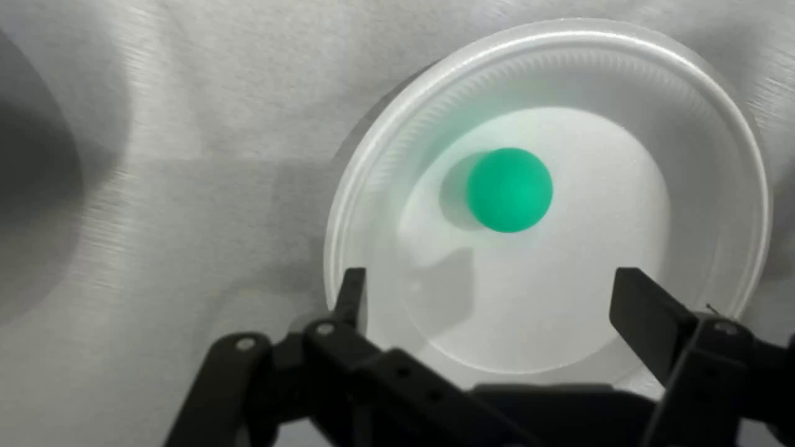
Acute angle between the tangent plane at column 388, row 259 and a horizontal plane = 25°
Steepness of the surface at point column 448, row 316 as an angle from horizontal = 2°
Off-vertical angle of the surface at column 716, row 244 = 52°
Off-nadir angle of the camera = 21°
